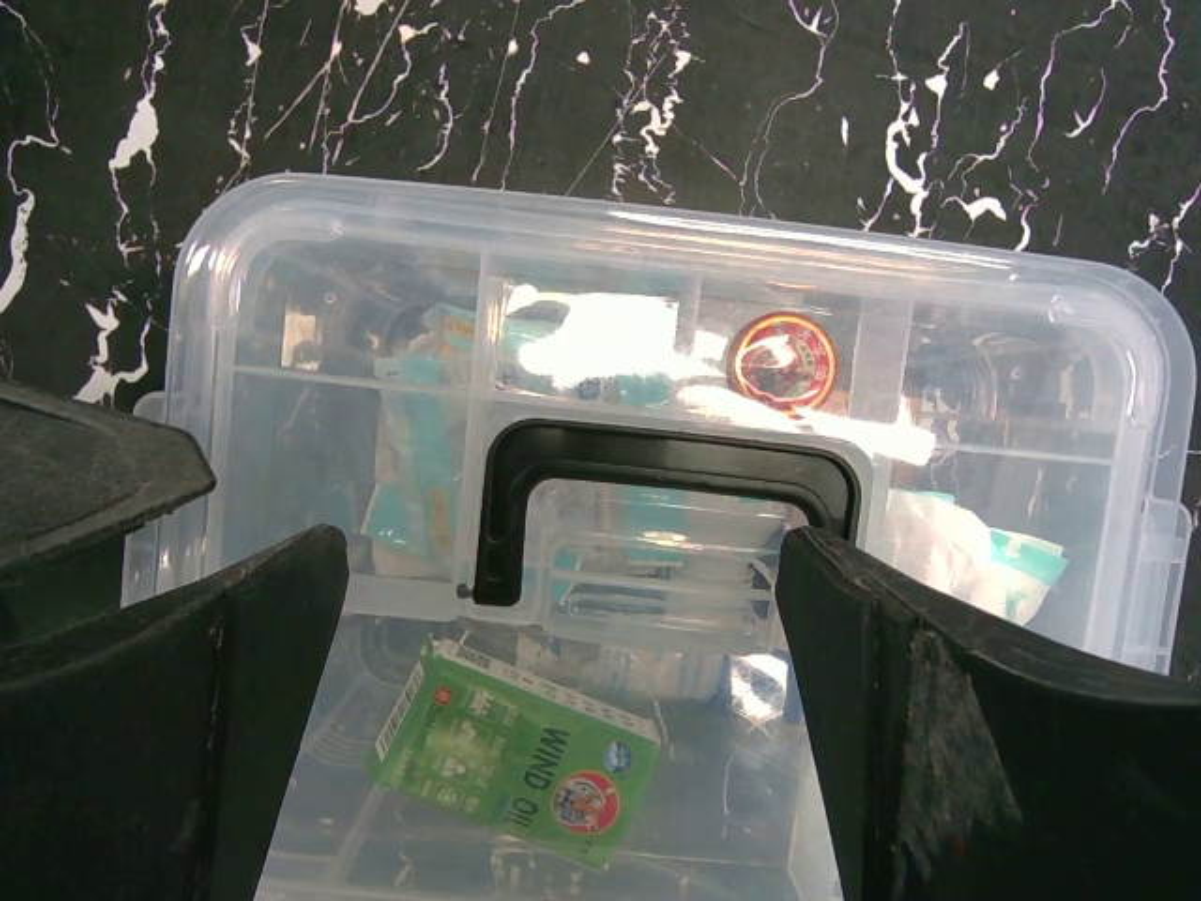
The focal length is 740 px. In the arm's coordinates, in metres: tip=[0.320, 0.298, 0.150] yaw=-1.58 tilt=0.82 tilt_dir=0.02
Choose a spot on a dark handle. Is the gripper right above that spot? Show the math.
Dark handle: pixel (535, 451)
Where the gripper would land: (563, 536)
Gap right in the image ≈ -0.005 m
Gap up in the image ≈ 0.018 m
Image right, in the arm's axes = (cos(yaw), sin(yaw)) = (cos(-1.58), sin(-1.58)) = (-0.009, -1.000)
Image up, in the arm's axes = (-sin(yaw), cos(yaw)) = (1.000, -0.009)
Move = gap right × image right + gap up × image up = -0.005 × (-0.009, -1.000) + 0.018 × (1.000, -0.009) = (0.018, 0.005) m
Target = tip + move = (0.320, 0.298) + (0.018, 0.005) = (0.338, 0.303) m
Length of the move = √(0.018² + 0.005²) = 0.019 m
Lined up (within 0.02 m)? 0.019 < 0.02, so yes
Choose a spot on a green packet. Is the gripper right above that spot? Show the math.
Green packet: pixel (507, 749)
Where the gripper would land: (563, 536)
Gap right in the image ≈ -0.013 m
Gap up in the image ≈ -0.049 m
Image right, in the arm's axes = (cos(yaw), sin(yaw)) = (cos(-1.58), sin(-1.58)) = (-0.009, -1.000)
Image up, in the arm's axes = (-sin(yaw), cos(yaw)) = (1.000, -0.009)
Move = gap right × image right + gap up × image up = -0.013 × (-0.009, -1.000) + (-0.049) × (1.000, -0.009) = (-0.049, 0.013) m
Target = tip + move = (0.320, 0.298) + (-0.049, 0.013) = (0.271, 0.311) m
Length of the move = √((-0.049)² + 0.013²) = 0.051 m
Lined up (within 0.02 m)? 0.051 ≥ 0.02, so no
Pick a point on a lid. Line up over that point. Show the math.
Lid: pixel (989, 402)
Where the gripper would land: (563, 536)
Gap right in the image ≈ 0.091 m
Gap up in the image ≈ 0.028 m
Image right, in the arm's axes = (cos(yaw), sin(yaw)) = (cos(-1.58), sin(-1.58)) = (-0.009, -1.000)
Image up, in the arm's axes = (-sin(yaw), cos(yaw)) = (1.000, -0.009)
Move = gap right × image right + gap up × image up = 0.091 × (-0.009, -1.000) + 0.028 × (1.000, -0.009) = (0.027, -0.091) m
Target = tip + move = (0.320, 0.298) + (0.027, -0.091) = (0.347, 0.207) m
Length of the move = √(0.027² + (-0.091)²) = 0.095 m
Already lined up (within 0.02 m)? 0.095 ≥ 0.02, so no
